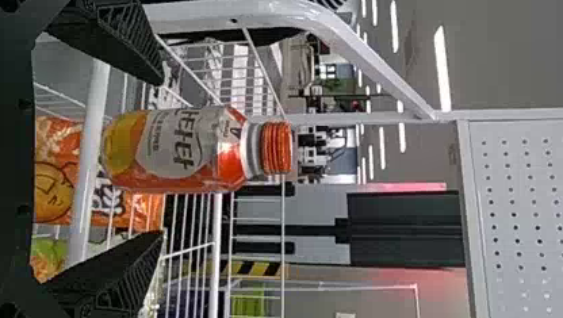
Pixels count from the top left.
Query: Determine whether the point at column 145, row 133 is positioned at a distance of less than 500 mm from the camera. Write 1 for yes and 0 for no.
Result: 1
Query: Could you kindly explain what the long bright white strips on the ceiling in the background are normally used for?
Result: They are normally used to light up the room.
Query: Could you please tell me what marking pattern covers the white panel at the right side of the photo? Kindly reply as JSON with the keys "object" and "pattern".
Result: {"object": "white panel", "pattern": "rows of small dark dots or holes"}
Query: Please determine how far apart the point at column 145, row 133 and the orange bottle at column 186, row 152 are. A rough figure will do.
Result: approximately 33 mm
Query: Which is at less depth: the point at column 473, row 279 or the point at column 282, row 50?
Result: the point at column 473, row 279
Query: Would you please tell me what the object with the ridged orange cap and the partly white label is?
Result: A plastic drink bottle
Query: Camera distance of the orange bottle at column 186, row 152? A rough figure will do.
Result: approximately 188 mm
